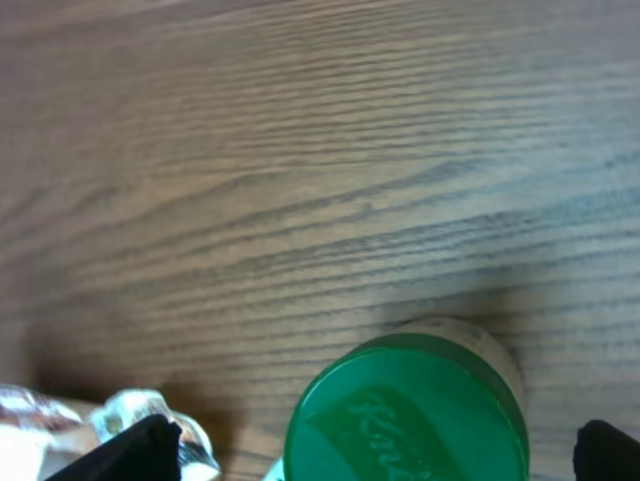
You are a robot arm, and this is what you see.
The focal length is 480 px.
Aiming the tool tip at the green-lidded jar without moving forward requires 0.005 m to the right and 0.022 m down.
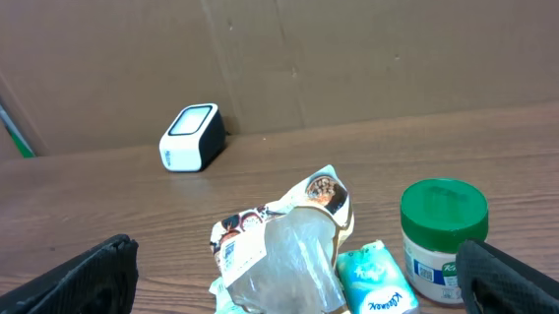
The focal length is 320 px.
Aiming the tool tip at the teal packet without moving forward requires 0.059 m to the right and 0.149 m down.
